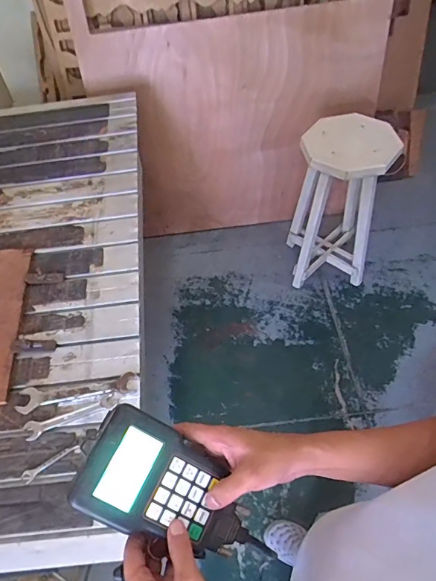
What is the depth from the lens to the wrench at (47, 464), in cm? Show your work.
Edges: (22, 480), (80, 445)
Physical size parallel to the image plane: about 13.0 cm
Size in the image = sqrt((80 - 22)^2 + (480 - 445)^2) = 68 px
Focal length: about 420 px
Distance = focal length * physical size / size in the image = 420 * 13.0 / 68 = 80.3 cm
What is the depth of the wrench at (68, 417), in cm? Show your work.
Edges: (27, 432), (121, 394)
Physical size parallel to the image plane: about 20.9 cm
Size in the image = sqrt((121 - 27)^2 + (432 - 394)^2) = 101 px
Distance = focal length * physical size / size in the image = 420 * 20.9 / 101 = 86.9 cm
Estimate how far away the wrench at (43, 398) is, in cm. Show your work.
Edges: (14, 406), (139, 381)
Physical size parallel to the image plane: about 26.9 cm
Size in the image = sqrt((139 - 14)^2 + (406 - 381)^2) = 127 px
Distance = focal length * physical size / size in the image = 420 * 26.9 / 127 = 89.0 cm
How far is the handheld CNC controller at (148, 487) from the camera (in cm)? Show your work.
Edges: (86, 457), (248, 540)
Physical size parallel to the image plane: about 18.4 cm
Size in the image = sqrt((248 - 86)^2 + (540 - 457)^2) = 182 px
Distance = focal length * physical size / size in the image = 420 * 18.4 / 182 = 42.5 cm
